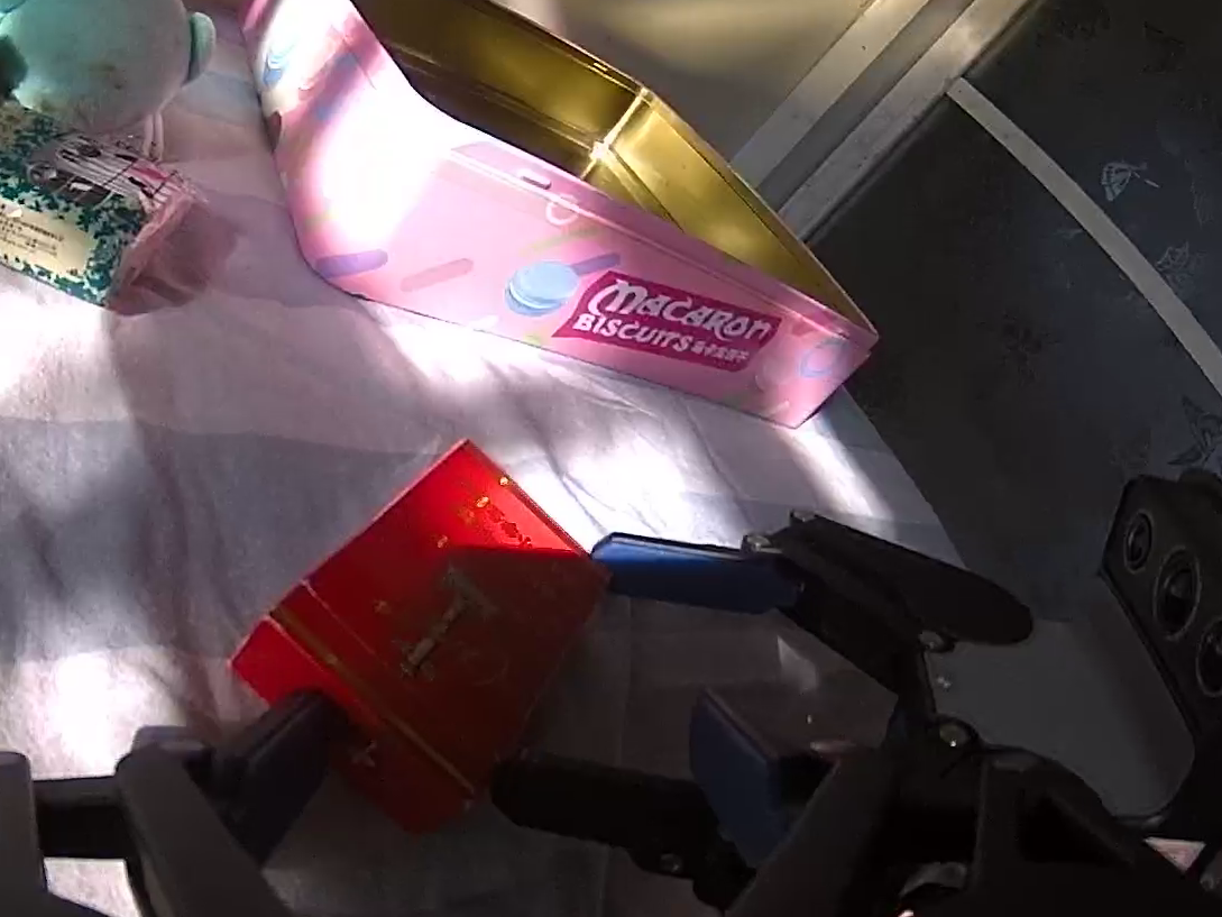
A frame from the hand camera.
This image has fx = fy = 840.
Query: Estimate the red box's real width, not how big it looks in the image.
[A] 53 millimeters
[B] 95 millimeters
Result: A
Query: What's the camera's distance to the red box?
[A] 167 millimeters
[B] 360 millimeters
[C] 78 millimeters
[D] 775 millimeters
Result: A
